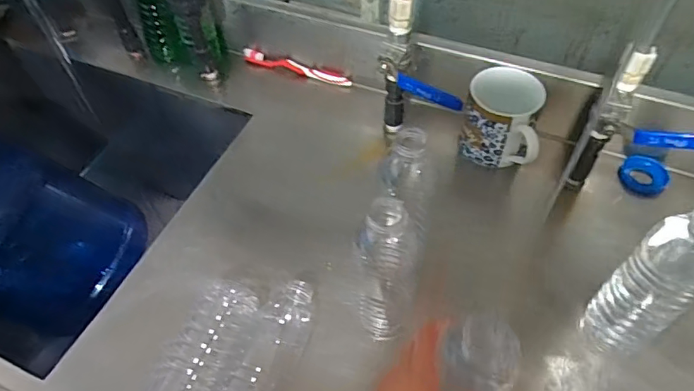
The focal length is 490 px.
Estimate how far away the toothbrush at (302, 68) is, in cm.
78.5
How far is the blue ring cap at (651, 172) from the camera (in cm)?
63.9
